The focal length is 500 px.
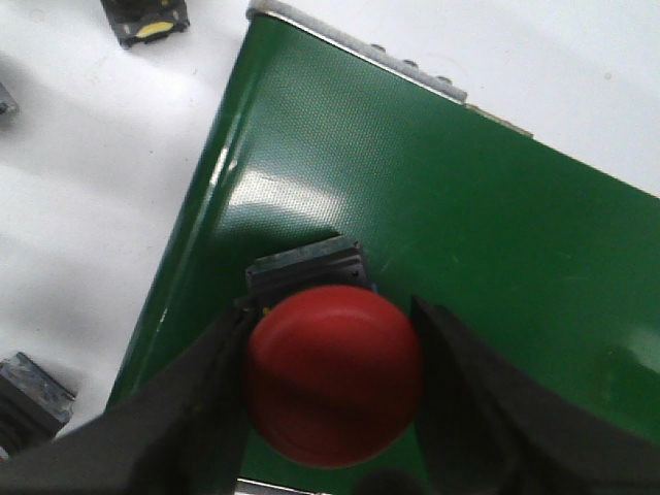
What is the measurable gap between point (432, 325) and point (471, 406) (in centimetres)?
2.8

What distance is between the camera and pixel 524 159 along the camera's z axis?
19.1 cm

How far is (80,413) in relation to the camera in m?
0.226

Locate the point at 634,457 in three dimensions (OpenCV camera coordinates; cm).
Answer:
(3.7, 2.8, 6.2)

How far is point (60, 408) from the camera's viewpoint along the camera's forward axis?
20.8 cm

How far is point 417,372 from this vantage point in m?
0.110

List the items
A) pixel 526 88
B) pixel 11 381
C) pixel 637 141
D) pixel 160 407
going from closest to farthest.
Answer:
pixel 160 407 < pixel 11 381 < pixel 526 88 < pixel 637 141

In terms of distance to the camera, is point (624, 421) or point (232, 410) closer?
point (232, 410)

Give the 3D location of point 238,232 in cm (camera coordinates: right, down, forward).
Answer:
(-3.1, 0.3, 16.8)

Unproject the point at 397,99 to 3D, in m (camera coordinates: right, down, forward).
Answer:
(0.023, -0.044, 0.176)

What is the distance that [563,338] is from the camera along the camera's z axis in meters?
0.204

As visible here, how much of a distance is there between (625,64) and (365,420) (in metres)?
0.265

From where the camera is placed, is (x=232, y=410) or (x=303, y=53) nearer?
(x=232, y=410)

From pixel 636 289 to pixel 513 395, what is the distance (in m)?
0.162

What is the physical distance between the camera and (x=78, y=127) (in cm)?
21.7

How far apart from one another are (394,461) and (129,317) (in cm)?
12.9

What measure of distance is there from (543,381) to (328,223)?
0.362ft

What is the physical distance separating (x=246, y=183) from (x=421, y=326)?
0.078 meters

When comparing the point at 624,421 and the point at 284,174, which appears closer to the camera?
the point at 284,174

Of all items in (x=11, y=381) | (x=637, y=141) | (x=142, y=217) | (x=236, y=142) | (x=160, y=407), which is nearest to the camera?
(x=160, y=407)

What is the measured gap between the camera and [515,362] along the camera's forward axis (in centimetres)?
19.9

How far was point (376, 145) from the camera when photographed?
17.6cm

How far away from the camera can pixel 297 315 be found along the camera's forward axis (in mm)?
107
